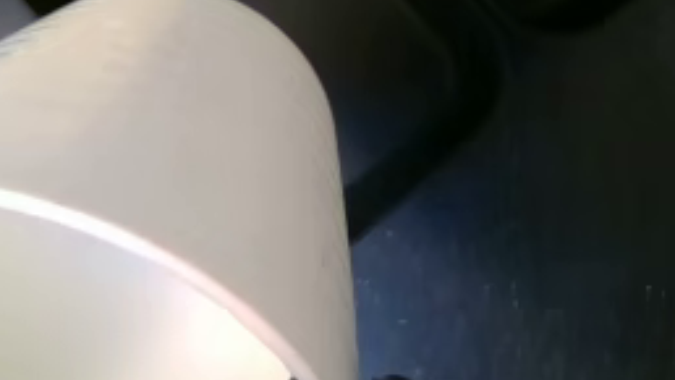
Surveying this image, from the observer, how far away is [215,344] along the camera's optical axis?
0.13m

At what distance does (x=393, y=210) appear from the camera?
0.839ft

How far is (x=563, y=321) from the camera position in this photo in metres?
0.26

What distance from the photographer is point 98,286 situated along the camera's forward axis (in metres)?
0.13

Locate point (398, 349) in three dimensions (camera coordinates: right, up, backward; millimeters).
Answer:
(18, -47, -260)

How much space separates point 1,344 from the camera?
0.393 feet

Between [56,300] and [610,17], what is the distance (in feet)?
0.60

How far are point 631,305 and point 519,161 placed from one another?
5.4 centimetres

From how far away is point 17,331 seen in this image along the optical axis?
12.2 cm

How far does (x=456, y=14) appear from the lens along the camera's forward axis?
24.9 centimetres

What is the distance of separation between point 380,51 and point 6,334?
6.12 inches

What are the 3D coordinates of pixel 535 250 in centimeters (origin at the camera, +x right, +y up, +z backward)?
(5.9, -1.7, -25.6)

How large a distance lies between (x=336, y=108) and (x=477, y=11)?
0.165ft

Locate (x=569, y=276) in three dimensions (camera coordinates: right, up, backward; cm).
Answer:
(6.9, -2.5, -25.6)

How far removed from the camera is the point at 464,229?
25.6 cm

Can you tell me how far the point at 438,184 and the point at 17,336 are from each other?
15.4 centimetres

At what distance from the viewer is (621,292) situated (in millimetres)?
256
